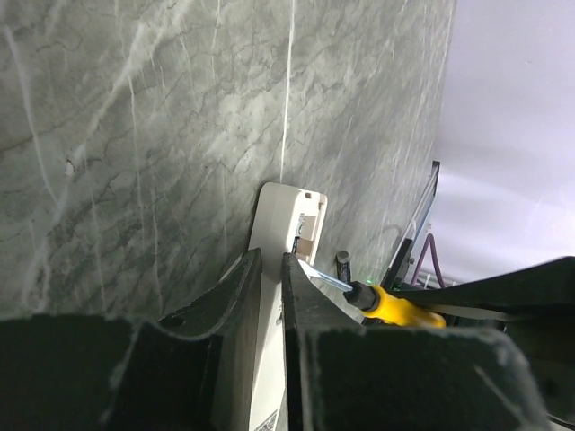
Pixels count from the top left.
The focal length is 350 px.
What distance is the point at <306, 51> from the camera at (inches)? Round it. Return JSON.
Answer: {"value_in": 6}
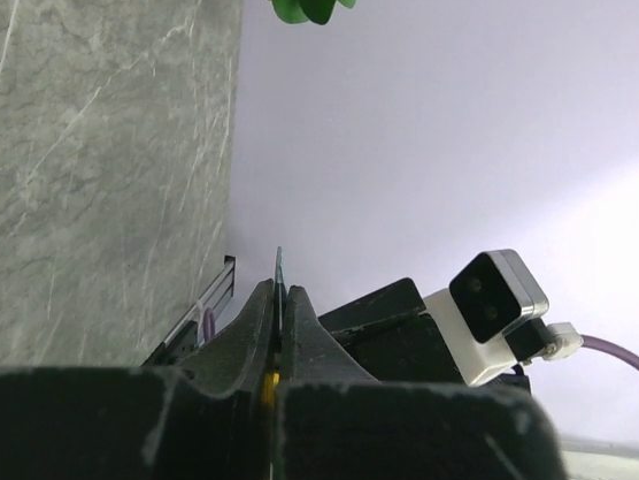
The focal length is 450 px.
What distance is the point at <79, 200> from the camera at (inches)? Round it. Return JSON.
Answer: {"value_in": 12}
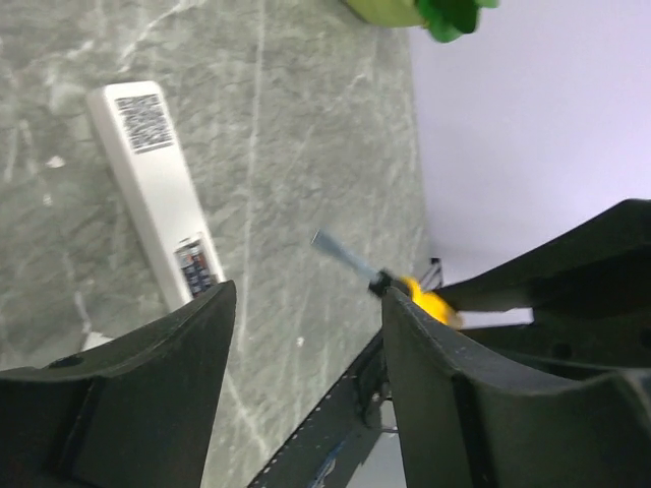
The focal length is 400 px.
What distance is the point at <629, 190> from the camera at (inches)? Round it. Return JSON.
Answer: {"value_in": 23}
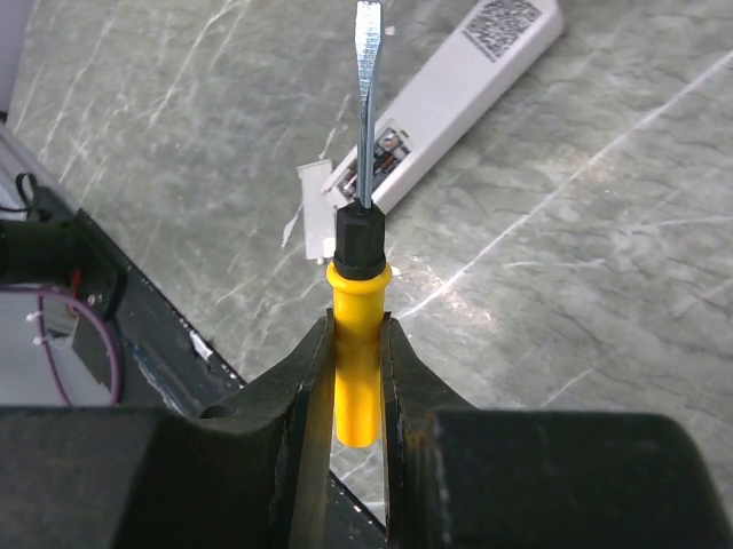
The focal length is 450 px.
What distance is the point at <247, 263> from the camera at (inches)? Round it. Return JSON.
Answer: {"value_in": 13}
